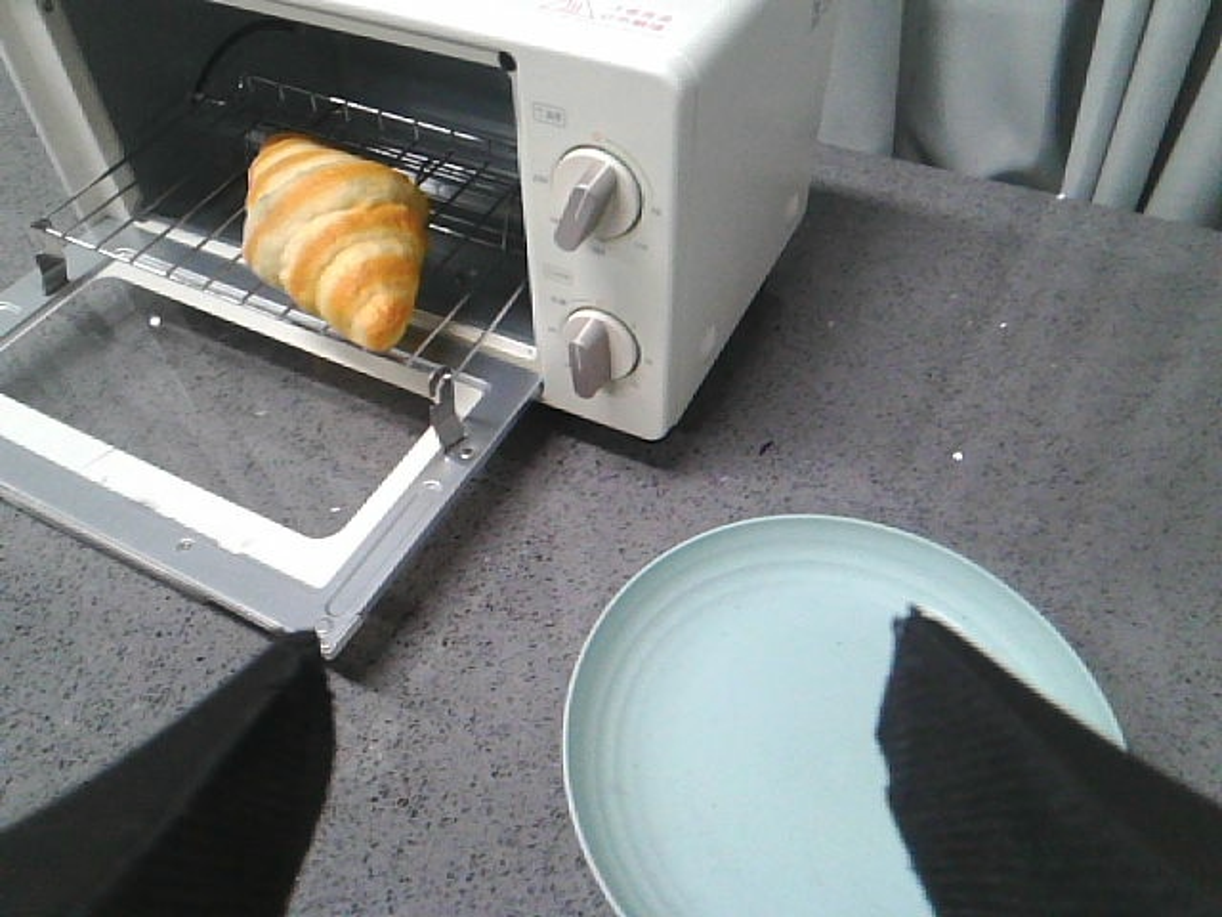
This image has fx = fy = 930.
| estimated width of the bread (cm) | 8 |
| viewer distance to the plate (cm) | 36 |
